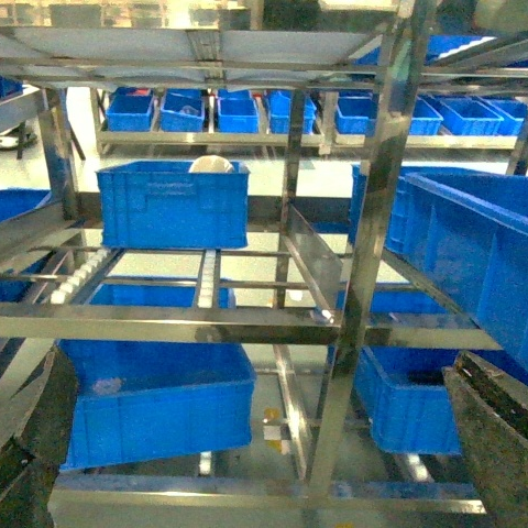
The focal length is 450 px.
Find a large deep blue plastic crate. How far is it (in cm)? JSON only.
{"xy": [161, 206], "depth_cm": 92.5}
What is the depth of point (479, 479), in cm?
9.5
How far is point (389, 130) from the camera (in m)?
0.50
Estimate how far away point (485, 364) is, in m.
0.09
